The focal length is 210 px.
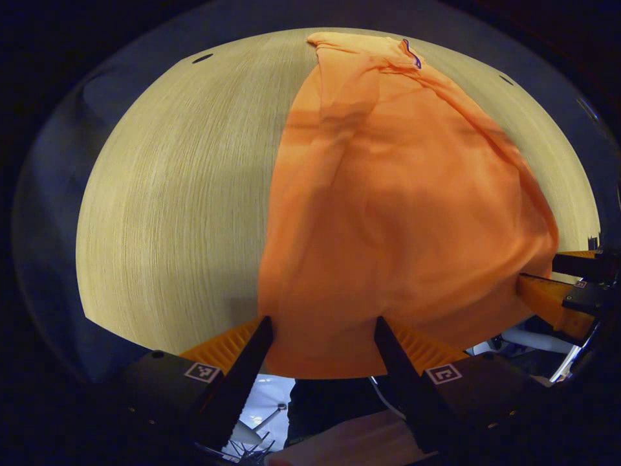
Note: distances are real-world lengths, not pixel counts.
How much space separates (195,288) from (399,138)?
0.778 feet

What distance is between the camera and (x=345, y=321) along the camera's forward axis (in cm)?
13.5

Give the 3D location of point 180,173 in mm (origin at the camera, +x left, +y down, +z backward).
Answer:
(127, -66, -166)

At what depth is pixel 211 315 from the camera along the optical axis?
0.145m

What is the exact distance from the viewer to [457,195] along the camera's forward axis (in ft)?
0.500

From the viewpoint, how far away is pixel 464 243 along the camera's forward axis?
14.5cm

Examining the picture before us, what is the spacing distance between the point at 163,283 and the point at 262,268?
9.9cm

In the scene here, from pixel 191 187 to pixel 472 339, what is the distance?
0.312 metres

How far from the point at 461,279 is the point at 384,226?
3.49 inches

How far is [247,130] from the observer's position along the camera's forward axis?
17.4 centimetres

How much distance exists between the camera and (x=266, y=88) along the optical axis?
186mm

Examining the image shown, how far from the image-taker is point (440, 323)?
13.3cm

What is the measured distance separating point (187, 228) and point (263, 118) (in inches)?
5.49

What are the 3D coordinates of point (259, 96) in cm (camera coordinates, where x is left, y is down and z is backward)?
(6.1, -17.8, -18.3)

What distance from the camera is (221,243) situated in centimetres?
15.5

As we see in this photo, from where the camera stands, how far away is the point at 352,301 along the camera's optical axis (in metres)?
0.136

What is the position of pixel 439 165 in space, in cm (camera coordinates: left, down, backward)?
(-12.1, -7.4, -15.9)

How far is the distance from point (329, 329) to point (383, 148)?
0.581 ft
